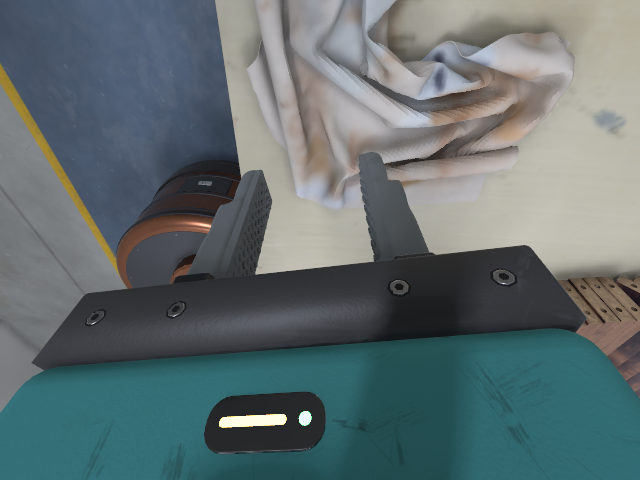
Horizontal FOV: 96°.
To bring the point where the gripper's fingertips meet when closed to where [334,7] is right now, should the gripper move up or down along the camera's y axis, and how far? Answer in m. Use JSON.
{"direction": "up", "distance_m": 0.107}

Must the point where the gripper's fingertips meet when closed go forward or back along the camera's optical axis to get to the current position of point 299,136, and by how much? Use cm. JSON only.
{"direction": "forward", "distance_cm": 6.5}

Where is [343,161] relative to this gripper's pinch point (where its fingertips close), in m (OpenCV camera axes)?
(0.022, -0.030, 0.076)

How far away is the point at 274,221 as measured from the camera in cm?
29.0

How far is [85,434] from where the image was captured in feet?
0.16

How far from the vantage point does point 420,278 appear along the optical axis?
0.06 meters

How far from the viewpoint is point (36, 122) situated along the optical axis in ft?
3.49

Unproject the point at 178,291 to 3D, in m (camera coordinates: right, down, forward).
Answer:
(-0.035, 0.013, 0.070)

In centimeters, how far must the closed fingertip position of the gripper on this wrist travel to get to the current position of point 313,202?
12.6

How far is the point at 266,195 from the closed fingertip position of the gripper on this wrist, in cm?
2.6

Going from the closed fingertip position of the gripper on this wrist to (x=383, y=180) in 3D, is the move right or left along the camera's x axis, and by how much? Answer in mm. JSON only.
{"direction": "right", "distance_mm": 29}

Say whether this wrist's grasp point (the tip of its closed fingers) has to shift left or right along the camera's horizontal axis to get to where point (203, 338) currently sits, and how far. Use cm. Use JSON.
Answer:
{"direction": "left", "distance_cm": 2.0}

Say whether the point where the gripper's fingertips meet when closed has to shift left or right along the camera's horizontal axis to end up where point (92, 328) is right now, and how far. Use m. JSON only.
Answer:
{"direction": "left", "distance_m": 0.049}

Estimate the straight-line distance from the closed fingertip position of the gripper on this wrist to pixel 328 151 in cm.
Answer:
10.0

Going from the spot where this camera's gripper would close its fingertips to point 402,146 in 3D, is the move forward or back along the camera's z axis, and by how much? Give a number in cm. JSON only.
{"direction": "forward", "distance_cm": 7.6}

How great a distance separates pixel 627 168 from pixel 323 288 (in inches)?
13.14

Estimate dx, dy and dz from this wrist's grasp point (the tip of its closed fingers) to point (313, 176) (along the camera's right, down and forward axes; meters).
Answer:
(-0.002, -0.024, 0.103)

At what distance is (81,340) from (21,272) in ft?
7.38

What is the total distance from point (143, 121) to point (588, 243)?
1.28 m

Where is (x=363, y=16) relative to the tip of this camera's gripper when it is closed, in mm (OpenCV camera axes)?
(28, -95, 13)
